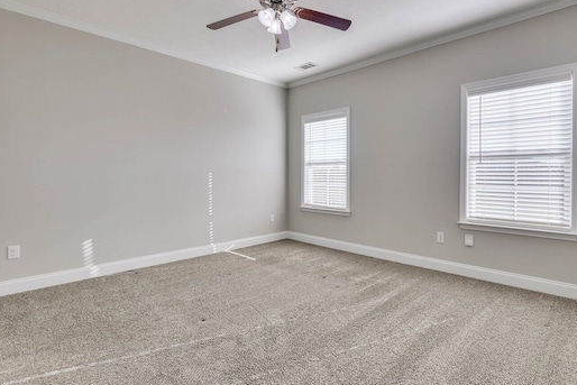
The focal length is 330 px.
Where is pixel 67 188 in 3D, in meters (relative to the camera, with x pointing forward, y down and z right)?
(3.62, -0.05, -2.27)

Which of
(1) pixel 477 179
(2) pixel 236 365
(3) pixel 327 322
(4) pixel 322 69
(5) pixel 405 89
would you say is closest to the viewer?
(2) pixel 236 365

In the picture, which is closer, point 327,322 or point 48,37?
point 327,322

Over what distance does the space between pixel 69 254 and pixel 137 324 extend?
62.5 inches

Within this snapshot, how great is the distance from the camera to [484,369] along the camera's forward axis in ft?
6.11

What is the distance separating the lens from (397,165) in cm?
412

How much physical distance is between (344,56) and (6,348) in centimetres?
427

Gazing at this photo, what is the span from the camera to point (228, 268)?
4.07m

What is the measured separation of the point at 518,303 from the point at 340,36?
3.18m

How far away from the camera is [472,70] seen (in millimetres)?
3355

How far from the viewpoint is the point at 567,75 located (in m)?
2.71

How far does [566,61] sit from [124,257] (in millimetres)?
4937

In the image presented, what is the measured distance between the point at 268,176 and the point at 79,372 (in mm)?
3820

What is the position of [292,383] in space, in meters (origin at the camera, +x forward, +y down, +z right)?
(1.82, 1.02, 0.03)

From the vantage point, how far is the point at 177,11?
10.6ft

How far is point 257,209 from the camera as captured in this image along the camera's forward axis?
17.6 ft

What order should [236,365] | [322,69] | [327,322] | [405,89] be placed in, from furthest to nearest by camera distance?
[322,69]
[405,89]
[327,322]
[236,365]

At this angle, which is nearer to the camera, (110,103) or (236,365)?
(236,365)

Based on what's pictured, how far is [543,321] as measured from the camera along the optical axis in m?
2.41

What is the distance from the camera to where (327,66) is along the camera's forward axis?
4.71m

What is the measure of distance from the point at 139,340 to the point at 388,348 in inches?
65.9

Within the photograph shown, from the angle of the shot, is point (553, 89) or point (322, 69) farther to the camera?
point (322, 69)

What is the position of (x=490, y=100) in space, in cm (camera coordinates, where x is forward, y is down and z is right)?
(324, -95, 209)
